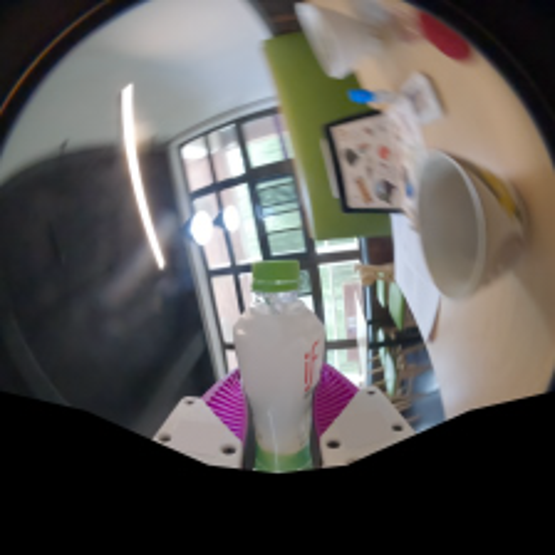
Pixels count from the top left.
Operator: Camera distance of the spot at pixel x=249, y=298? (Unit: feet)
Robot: 11.3 ft or so.
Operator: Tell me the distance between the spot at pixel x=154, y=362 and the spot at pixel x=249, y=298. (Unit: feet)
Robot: The distance is about 5.9 ft.
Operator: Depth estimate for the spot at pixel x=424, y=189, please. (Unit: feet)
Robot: It's roughly 0.5 ft from the lens.
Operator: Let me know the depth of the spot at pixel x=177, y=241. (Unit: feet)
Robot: Looks like 10.0 ft.
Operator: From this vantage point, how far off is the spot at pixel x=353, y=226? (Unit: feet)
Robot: It's about 3.6 ft away.
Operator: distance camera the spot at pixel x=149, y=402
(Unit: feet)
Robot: I'd say 7.0 ft.
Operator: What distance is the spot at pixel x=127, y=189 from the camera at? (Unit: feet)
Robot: 7.0 ft.
